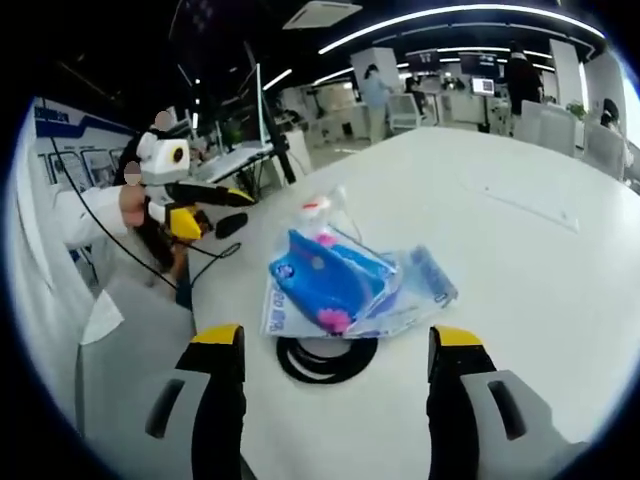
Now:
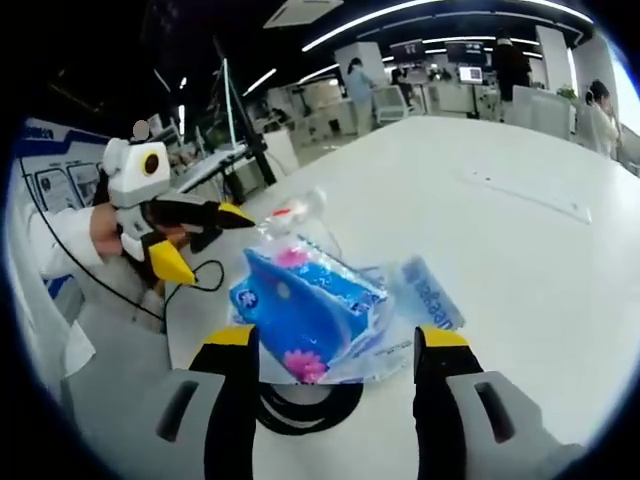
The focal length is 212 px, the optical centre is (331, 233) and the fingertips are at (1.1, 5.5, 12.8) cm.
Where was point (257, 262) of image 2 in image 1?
[298, 240]
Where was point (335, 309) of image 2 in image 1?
[362, 277]
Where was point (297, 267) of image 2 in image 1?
[329, 246]
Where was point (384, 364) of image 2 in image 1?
[396, 322]
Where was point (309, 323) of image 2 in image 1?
[338, 288]
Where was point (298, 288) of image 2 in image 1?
[332, 261]
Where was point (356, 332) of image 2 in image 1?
[375, 294]
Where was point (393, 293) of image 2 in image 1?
[402, 271]
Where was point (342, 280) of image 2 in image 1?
[365, 259]
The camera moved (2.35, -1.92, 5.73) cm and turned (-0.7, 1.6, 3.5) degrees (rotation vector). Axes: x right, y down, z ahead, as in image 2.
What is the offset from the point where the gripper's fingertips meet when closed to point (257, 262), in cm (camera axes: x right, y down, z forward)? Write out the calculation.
In image 1: (298, 240)
Lens distortion: too large to triangulate
Estimated depth ≈ 18.8 cm
Right of the camera ≈ -6.9 cm
Down from the camera ≈ 2.8 cm
From the fingertips = (right, down, depth) - fingertips = (-6.9, 2.8, 18.8) - (1.1, 5.5, 12.8) = (-8.0, -2.7, 6.0) cm
Between the fingers? no
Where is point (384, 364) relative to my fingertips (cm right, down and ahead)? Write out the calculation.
In image 1: (396, 322)
Lens distortion: too large to triangulate
Estimated depth ≈ 14.1 cm
Right of the camera ≈ 4.2 cm
Down from the camera ≈ 10.5 cm
From the fingertips = (right, down, depth) - fingertips = (4.2, 10.5, 14.1) - (1.1, 5.5, 12.8) = (3.1, 5.0, 1.3) cm
Between the fingers? no
